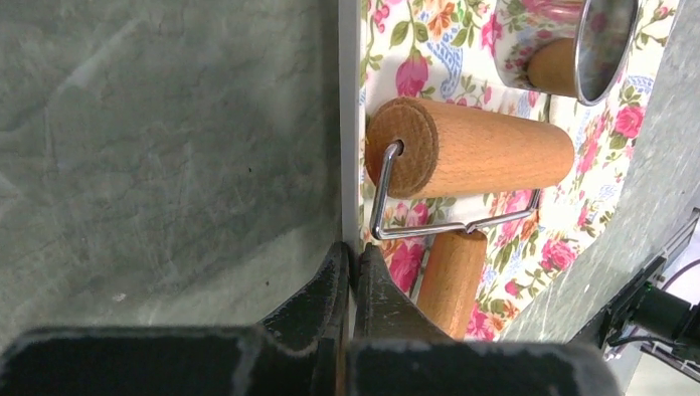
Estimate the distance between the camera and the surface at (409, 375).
It's roughly 3.2 centimetres from the lens.
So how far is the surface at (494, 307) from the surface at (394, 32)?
Looks like 16.2 centimetres.
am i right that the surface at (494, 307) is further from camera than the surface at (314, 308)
Yes.
